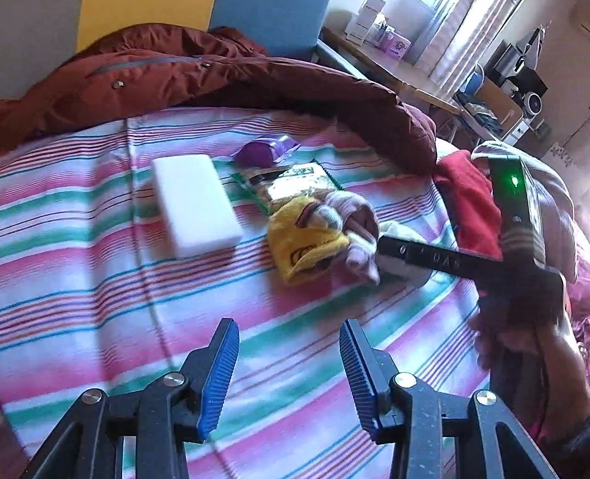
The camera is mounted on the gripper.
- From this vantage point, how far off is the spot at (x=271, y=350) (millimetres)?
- I'd estimate 194 millimetres.
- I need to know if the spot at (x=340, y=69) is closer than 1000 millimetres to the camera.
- yep
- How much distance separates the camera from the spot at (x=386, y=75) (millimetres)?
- Roughly 802 millimetres.
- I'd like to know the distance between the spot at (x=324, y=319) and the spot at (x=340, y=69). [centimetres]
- Just about 77.8 centimetres.
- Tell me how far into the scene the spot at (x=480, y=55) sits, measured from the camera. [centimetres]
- Its depth is about 109.9 centimetres.
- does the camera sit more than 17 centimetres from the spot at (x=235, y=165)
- yep
